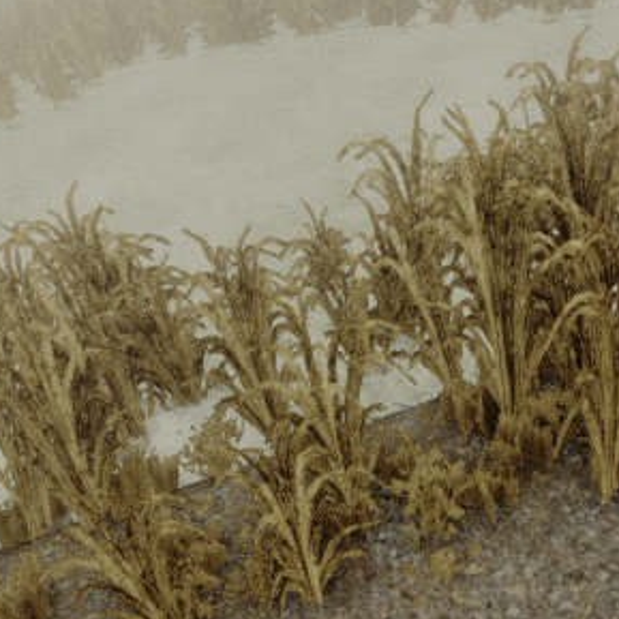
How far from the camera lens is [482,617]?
327 centimetres

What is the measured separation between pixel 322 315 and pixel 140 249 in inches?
88.0

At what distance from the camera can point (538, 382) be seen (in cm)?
443

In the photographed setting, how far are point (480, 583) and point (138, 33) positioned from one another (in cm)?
1517

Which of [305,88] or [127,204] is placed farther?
[305,88]

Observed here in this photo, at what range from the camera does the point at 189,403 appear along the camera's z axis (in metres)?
5.64

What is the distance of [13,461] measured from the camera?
187 inches

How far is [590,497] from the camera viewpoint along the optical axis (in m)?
3.68

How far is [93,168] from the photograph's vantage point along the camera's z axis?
39.6ft

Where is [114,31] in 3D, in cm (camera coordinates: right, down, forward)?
(-390, -576, 1509)

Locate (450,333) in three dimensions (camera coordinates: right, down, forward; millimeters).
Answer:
(935, 157, 4359)

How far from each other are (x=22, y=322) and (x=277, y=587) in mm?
2116

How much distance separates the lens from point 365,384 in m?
5.50

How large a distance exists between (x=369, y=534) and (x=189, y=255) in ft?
18.5

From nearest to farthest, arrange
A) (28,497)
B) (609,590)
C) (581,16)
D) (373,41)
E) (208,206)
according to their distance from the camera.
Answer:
(609,590) < (28,497) < (208,206) < (581,16) < (373,41)

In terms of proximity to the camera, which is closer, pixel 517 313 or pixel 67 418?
pixel 517 313

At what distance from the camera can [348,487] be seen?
3698mm

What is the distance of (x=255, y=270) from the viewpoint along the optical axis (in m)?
4.95

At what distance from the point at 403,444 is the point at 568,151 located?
210cm

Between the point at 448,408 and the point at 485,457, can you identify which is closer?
the point at 485,457

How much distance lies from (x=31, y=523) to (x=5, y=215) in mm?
7380

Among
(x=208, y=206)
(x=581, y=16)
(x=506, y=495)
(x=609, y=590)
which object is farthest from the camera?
(x=581, y=16)

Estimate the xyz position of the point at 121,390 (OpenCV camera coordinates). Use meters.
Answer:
(-1.33, 0.60, 5.27)
